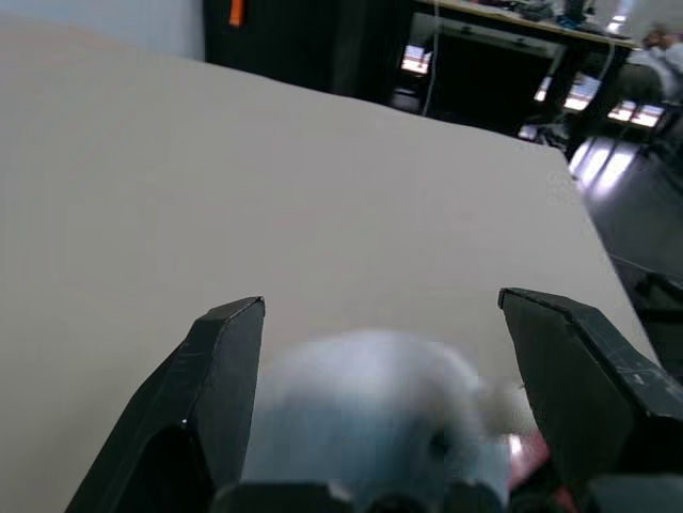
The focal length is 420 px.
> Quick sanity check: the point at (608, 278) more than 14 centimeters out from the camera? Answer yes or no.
Yes.
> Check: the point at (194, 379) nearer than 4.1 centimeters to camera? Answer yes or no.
No.
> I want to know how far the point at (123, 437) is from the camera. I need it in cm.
~5.9 centimeters.
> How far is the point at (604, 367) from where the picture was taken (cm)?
~6.7 centimeters.
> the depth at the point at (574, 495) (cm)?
~7.2 centimeters.
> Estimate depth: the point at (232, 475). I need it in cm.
~7.2 centimeters.
